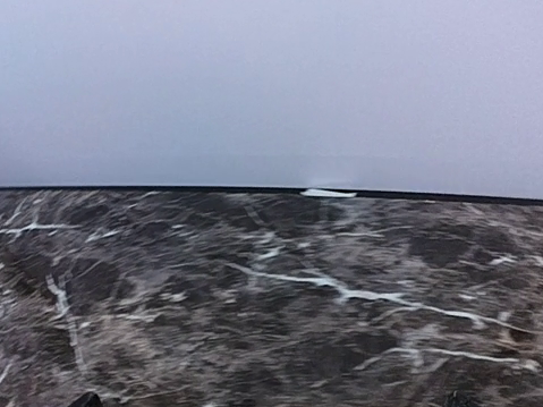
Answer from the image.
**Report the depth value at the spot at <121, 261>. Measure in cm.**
43.6

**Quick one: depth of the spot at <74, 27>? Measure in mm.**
427

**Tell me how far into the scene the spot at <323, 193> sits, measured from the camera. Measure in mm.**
490

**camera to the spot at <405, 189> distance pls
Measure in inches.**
19.1

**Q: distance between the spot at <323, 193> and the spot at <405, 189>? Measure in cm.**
10.8

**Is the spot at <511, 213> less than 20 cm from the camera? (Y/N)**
N

